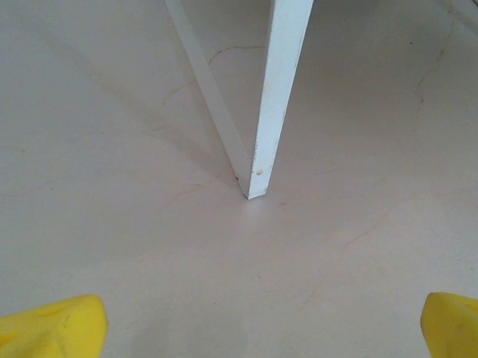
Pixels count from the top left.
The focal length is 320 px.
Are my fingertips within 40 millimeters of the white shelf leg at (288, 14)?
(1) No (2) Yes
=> (1) No
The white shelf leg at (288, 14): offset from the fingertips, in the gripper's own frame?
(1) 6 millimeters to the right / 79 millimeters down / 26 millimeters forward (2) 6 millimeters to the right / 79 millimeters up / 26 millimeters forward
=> (2) 6 millimeters to the right / 79 millimeters up / 26 millimeters forward
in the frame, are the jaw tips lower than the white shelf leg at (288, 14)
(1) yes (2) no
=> (1) yes
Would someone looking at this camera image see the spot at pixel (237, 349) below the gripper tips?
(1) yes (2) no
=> (1) yes
